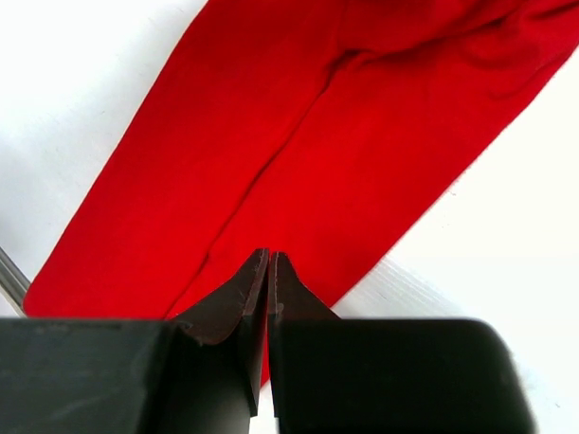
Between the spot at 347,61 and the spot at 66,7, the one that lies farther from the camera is the spot at 66,7.
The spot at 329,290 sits 25.7 cm from the camera.
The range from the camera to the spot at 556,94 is 21.1 cm.
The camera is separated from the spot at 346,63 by 25.1 cm.
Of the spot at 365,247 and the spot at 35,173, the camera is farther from the spot at 35,173.
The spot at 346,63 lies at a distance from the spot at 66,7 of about 29.6 cm.
